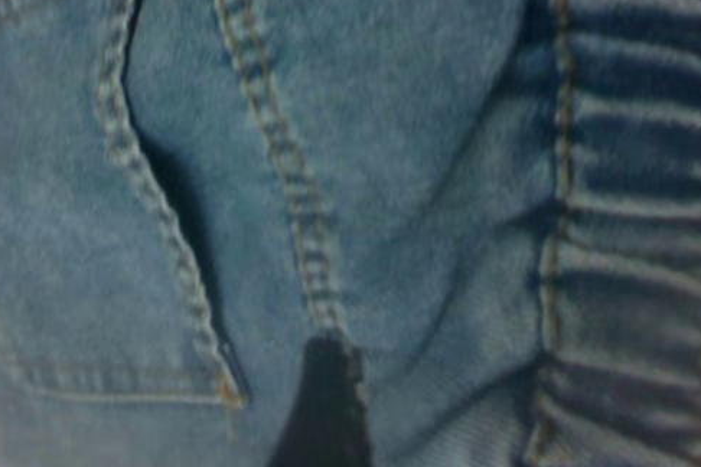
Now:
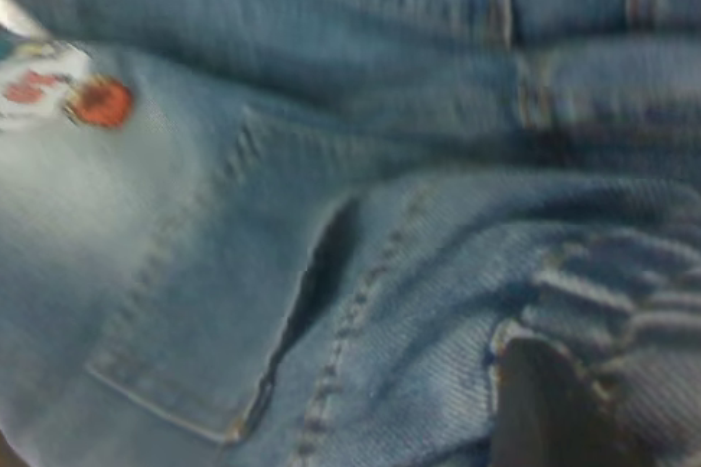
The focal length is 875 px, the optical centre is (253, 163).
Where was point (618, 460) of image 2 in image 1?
on the gripper
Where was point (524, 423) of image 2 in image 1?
on the gripper
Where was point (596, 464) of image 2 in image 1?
on the gripper
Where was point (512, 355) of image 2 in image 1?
on the gripper
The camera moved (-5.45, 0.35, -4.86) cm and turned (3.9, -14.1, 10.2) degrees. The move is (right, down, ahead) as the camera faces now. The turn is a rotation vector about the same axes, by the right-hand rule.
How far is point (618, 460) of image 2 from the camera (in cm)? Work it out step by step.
Same point in image 1: it moves with the camera, so can't triangulate
Estimated depth ≈ 9.2 cm
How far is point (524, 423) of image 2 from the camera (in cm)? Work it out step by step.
Same point in image 1: it moves with the camera, so can't triangulate
Estimated depth ≈ 10.5 cm
